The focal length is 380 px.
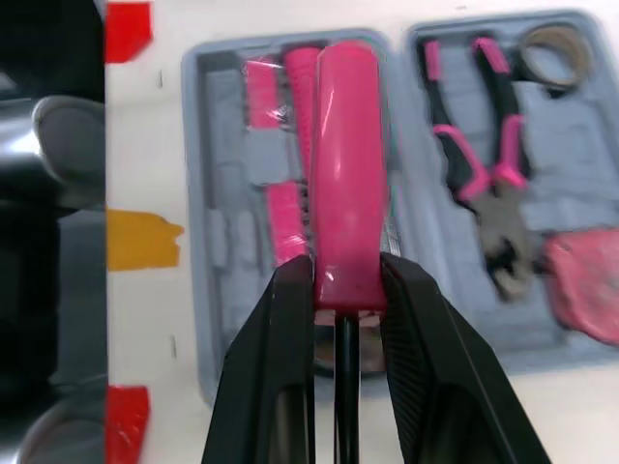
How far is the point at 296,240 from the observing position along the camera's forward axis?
0.616 feet

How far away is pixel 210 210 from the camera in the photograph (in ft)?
0.656

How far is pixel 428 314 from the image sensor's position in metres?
0.070

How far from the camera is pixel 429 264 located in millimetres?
187

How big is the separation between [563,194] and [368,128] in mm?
160

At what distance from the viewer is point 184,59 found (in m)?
0.217

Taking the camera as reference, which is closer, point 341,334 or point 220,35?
point 341,334

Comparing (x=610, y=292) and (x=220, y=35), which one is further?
(x=220, y=35)

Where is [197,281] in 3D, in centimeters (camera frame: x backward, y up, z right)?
(-19.0, -2.6, -5.6)

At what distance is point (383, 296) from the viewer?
89 mm

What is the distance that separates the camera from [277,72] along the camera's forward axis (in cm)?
21.3

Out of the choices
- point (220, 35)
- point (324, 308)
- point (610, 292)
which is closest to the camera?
point (324, 308)

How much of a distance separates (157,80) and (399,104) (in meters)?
0.146

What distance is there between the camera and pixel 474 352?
0.209 feet

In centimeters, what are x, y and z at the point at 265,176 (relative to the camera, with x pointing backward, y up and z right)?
(-19.7, 2.9, -2.3)

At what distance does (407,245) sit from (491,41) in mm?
134

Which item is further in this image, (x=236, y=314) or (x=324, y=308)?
(x=236, y=314)

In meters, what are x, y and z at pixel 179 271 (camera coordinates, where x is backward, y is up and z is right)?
(-0.203, -0.022, -0.070)

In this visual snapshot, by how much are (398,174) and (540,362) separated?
116 millimetres

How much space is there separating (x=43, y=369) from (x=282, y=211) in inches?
8.76

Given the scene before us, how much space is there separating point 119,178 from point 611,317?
0.269 m

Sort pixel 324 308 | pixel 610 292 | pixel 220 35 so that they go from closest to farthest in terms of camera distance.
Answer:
pixel 324 308 → pixel 610 292 → pixel 220 35

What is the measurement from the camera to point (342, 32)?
215mm
